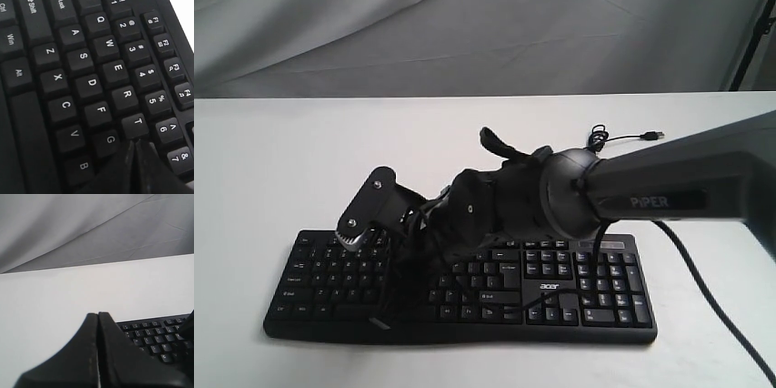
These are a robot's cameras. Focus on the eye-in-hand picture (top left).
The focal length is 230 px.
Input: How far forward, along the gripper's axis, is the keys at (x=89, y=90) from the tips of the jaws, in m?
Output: Approximately 0.038 metres.
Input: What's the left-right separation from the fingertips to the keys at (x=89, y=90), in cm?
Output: Left by 2.7 centimetres.
